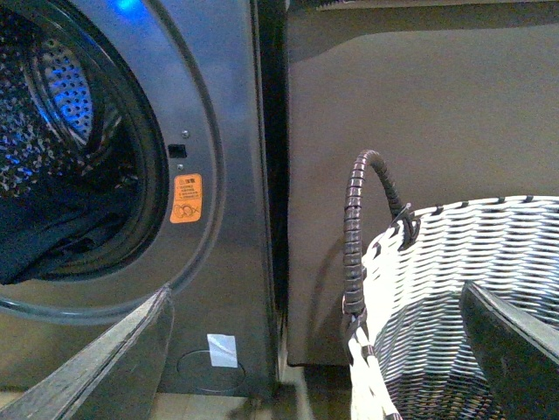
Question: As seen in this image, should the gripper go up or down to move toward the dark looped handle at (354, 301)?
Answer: Down

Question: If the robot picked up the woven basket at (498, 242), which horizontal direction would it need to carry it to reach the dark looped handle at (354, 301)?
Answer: Left

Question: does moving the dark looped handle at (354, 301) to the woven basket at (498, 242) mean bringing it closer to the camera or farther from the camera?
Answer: Farther

